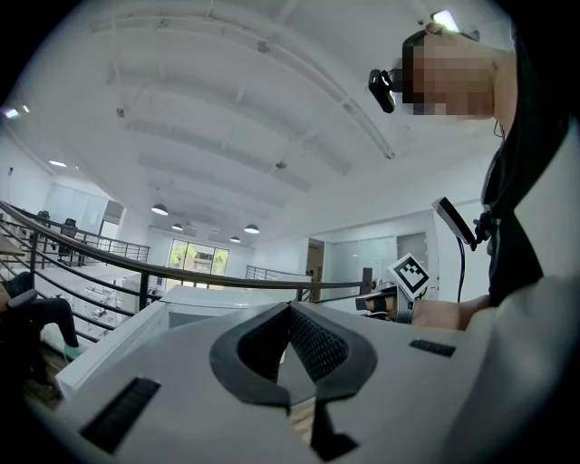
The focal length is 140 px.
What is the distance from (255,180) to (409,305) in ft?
12.565

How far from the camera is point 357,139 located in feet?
6.306

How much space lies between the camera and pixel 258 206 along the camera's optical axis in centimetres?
453.7

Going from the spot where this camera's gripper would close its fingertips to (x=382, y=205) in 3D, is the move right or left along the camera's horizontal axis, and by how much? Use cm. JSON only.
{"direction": "right", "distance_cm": 156.7}

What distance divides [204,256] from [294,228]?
370.4 cm

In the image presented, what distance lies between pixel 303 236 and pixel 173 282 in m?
5.101

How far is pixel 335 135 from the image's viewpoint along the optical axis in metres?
1.960

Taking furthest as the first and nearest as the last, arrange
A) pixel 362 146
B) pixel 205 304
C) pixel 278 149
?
pixel 278 149
pixel 362 146
pixel 205 304

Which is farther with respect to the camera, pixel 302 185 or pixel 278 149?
pixel 302 185

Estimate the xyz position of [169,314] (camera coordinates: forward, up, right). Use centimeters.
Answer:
(27.7, -22.9, -32.9)

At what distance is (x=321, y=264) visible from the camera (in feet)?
15.201

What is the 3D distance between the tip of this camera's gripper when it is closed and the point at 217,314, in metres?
0.366

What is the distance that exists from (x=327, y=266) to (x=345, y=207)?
2.485 metres

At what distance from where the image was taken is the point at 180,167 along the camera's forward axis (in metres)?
2.895

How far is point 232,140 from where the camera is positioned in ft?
7.630

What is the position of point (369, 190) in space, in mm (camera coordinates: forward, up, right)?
(2258, 772, 1487)

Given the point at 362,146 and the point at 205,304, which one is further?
the point at 362,146

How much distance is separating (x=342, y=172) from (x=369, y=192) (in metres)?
0.764

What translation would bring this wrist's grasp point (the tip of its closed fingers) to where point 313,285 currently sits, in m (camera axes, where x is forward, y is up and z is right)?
(1.226, -0.480, 0.244)

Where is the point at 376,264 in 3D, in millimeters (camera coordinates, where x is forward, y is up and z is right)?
(3297, -853, 2381)

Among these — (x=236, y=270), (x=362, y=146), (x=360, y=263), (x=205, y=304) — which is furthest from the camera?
(x=236, y=270)

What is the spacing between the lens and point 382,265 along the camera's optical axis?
3144 millimetres

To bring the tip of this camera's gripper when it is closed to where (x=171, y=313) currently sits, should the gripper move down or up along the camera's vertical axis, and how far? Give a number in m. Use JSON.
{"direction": "down", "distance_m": 0.167}

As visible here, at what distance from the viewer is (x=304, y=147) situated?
2.197 meters

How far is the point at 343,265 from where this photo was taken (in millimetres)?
4142

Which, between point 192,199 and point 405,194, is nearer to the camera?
point 405,194

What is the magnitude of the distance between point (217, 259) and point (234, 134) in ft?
14.405
